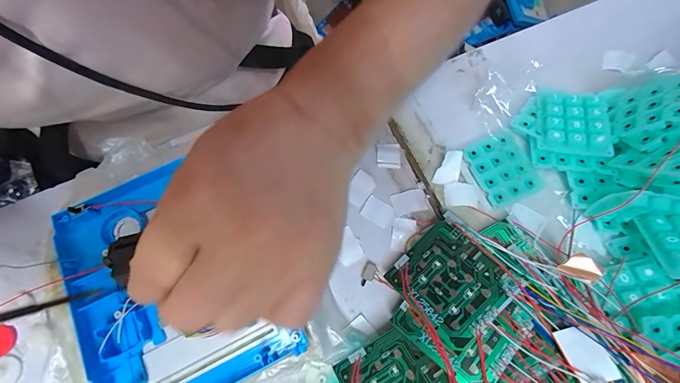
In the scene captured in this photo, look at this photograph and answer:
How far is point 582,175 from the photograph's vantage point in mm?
251

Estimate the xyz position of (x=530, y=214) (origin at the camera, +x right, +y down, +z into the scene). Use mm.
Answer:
(157, 19, 257)

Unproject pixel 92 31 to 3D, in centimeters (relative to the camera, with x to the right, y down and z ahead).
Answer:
(-14.6, -9.4, 18.4)

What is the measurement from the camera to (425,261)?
23.7 centimetres

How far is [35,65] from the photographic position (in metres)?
0.177

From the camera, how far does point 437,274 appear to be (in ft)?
0.754

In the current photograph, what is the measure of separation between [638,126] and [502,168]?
93 mm

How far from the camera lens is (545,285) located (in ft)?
0.676

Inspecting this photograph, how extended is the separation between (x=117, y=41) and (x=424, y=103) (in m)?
0.235

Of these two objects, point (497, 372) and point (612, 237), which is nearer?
point (497, 372)

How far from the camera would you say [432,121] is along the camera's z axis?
0.916ft

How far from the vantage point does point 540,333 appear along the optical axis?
19.7cm

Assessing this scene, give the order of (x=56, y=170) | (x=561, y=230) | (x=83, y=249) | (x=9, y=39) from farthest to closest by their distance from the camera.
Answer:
(x=56, y=170)
(x=561, y=230)
(x=83, y=249)
(x=9, y=39)

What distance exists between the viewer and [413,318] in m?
0.224

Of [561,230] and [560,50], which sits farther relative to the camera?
[560,50]

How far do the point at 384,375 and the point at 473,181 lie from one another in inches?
6.47

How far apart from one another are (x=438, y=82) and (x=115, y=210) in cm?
29.2

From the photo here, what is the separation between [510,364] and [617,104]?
0.221 m

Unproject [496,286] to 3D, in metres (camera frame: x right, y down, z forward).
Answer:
(0.107, 0.065, 0.213)

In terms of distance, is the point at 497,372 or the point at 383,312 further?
the point at 383,312

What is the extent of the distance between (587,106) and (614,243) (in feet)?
0.363

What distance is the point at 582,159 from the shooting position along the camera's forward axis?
24.5 centimetres

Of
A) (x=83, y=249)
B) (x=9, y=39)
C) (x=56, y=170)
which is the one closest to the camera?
(x=9, y=39)
